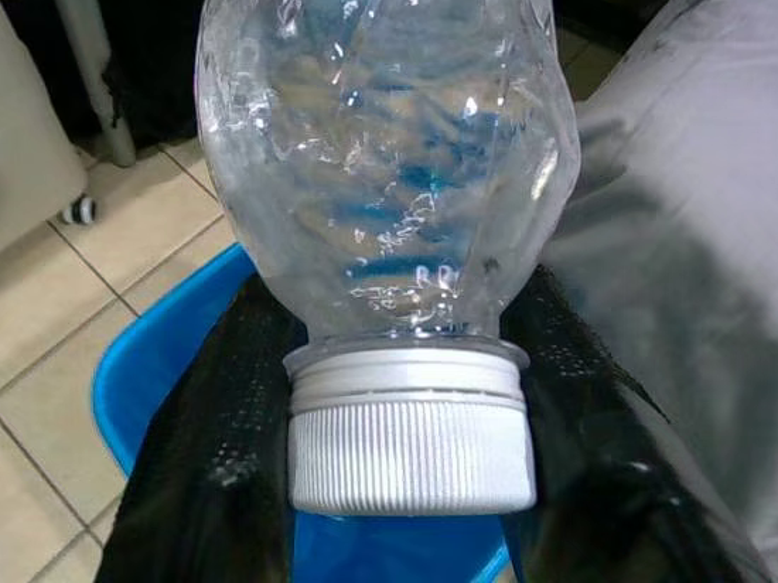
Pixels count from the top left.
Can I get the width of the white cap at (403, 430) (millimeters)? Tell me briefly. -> To fit around the white cap at (403, 430), the fingers should spread 16 millimeters.
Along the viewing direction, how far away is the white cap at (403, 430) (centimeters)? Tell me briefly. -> Looking through the camera, the white cap at (403, 430) is about 5.9 centimeters away.
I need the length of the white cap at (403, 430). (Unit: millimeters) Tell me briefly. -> The object referred to as the white cap at (403, 430) is roughly 26 millimeters long.
